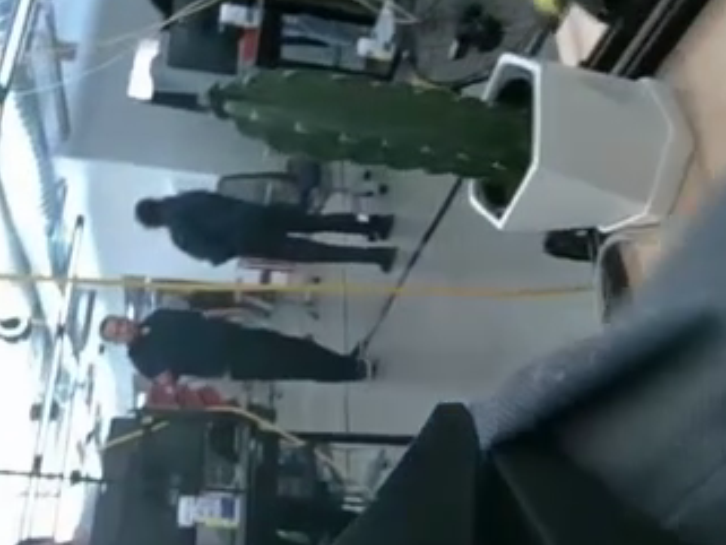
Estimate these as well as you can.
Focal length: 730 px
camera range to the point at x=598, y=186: 0.6 m.
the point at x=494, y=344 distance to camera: 3.0 m.
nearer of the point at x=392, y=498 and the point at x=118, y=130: The point at x=392, y=498.
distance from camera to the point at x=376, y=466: 3.3 m.
